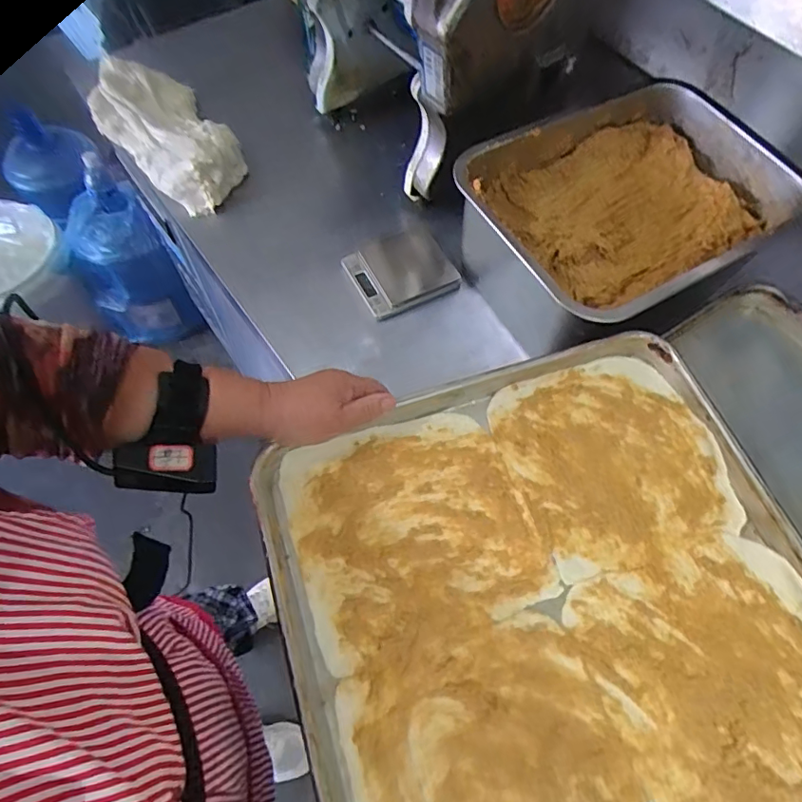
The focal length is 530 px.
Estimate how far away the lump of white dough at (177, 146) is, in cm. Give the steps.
Edges: (99, 63), (231, 193)
Real size ≈ 25.7 cm
Size in the image = √((231 - 99)² + (193 - 63)²) = 185 px
Distance from the camera = focal length × real size / size in the image = 530 × 25.7 / 185 = 73.6 cm
